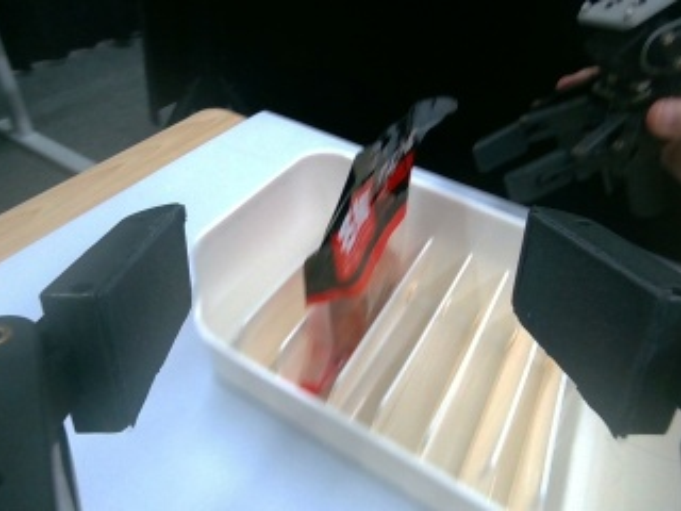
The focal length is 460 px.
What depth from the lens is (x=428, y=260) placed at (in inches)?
11.83

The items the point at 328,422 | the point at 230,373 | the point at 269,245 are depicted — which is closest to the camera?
the point at 328,422

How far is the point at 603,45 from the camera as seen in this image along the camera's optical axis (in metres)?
0.32

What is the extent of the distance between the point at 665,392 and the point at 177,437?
0.750ft

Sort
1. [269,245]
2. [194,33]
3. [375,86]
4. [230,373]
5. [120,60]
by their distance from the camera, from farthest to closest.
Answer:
[120,60], [194,33], [375,86], [269,245], [230,373]

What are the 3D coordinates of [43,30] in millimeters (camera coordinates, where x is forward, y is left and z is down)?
(1829, 1222, -925)

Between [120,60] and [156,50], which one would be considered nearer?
[156,50]

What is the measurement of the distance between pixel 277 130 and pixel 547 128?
280 millimetres

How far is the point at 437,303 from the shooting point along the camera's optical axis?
307 mm

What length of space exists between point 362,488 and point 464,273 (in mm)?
137

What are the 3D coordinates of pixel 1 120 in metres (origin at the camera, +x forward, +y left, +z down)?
(1.604, 1.230, -0.490)

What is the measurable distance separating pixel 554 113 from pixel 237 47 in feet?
3.60

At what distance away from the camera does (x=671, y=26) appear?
0.28 m

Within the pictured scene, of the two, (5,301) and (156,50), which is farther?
(156,50)

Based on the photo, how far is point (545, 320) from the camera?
0.328 feet

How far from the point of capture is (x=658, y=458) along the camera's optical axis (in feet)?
0.91

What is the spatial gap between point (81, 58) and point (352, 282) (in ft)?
7.74

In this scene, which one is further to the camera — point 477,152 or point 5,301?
point 477,152

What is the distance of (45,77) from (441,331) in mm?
2164

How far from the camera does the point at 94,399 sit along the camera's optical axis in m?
0.07

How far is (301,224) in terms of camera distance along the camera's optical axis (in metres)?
0.31

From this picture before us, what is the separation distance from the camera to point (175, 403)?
0.840ft

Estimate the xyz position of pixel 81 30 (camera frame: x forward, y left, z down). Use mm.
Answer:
(1976, 1145, -995)
